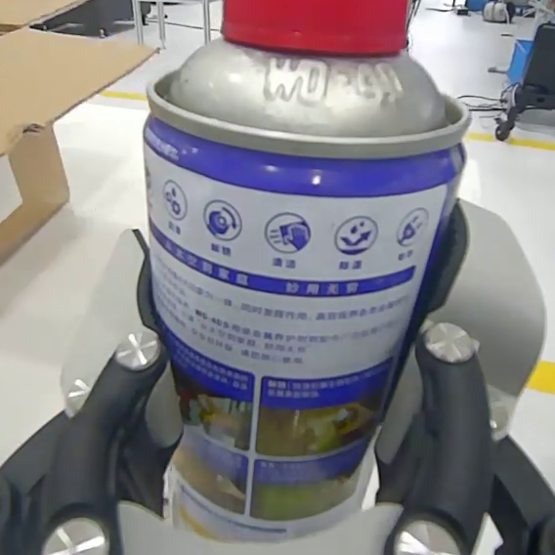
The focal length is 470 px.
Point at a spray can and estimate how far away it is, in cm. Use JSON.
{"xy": [304, 153], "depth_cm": 7.1}
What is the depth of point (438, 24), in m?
4.397
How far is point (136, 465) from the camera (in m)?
0.083
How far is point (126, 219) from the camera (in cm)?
43.3
